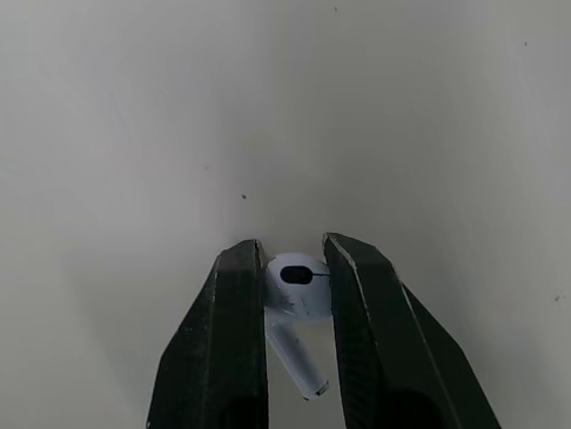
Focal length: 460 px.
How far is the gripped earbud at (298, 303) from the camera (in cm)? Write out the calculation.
Actual span ≈ 3.0 cm
Opposite edges: (298, 253), (298, 389)
Span in pixels = 389 - 253 = 136 px
Distance = focal length * actual span / span in pixels = 460 * 3.0 / 136 = 10.1 cm
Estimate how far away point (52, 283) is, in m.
0.107
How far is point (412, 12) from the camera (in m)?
0.087
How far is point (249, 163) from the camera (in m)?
0.097
